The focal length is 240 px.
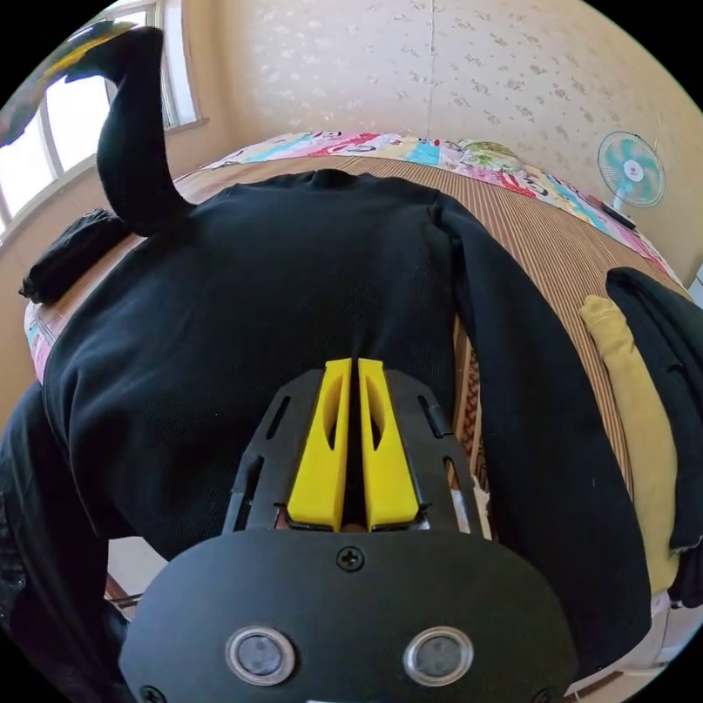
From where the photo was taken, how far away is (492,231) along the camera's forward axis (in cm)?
43.6

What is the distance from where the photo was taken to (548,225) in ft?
1.613

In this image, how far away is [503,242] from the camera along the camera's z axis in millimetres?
408

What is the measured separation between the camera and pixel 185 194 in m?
0.681

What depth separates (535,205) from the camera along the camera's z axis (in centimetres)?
59.1
